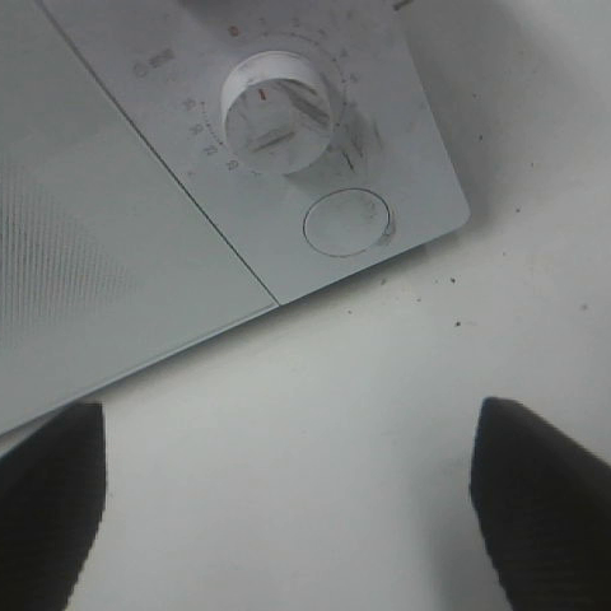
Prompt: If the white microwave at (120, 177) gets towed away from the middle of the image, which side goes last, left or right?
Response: right

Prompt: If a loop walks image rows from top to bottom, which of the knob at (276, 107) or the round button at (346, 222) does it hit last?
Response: the round button

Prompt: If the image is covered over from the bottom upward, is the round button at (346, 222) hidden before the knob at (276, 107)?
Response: yes

